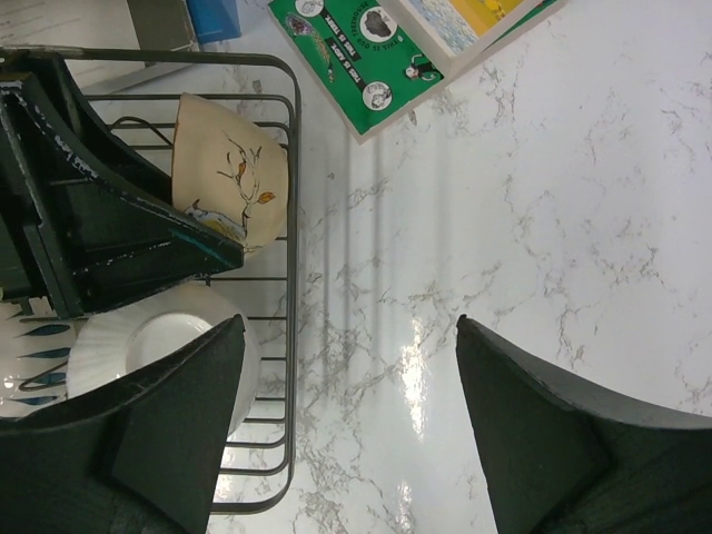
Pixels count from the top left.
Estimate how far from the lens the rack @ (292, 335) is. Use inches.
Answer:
13.3 inches
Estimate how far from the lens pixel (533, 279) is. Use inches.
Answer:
13.4 inches
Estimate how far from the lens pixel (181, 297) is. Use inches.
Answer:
10.5 inches
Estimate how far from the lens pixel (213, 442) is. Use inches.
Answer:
4.6 inches
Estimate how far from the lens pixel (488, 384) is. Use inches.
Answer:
4.5 inches
